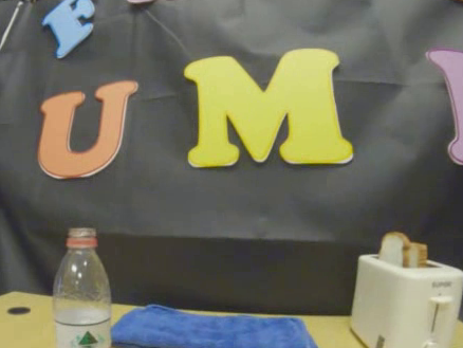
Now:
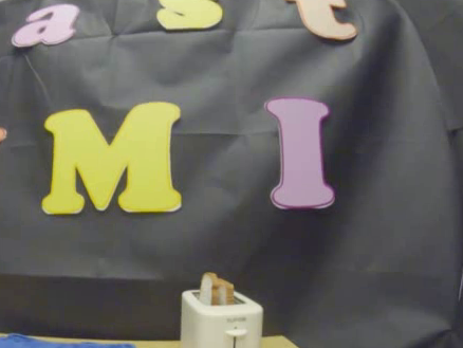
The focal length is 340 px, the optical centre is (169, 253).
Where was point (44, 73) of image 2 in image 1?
[173, 25]
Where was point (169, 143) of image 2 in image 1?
[332, 89]
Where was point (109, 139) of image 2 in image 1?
[262, 85]
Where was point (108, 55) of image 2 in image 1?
[241, 5]
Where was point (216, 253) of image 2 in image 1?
[392, 212]
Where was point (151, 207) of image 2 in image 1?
[320, 158]
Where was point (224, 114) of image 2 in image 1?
[384, 63]
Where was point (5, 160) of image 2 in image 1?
[139, 113]
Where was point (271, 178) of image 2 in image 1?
[445, 131]
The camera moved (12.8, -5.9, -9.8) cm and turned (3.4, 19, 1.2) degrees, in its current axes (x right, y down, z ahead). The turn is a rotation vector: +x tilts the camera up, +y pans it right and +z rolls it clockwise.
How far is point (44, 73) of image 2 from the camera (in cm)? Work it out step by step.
In image 1: (173, 25)
Lens distortion: too large to triangulate
Depth by eye ≈ 86.1 cm
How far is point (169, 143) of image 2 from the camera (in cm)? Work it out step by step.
In image 1: (332, 89)
Lens distortion: too large to triangulate
Depth by eye ≈ 80.4 cm
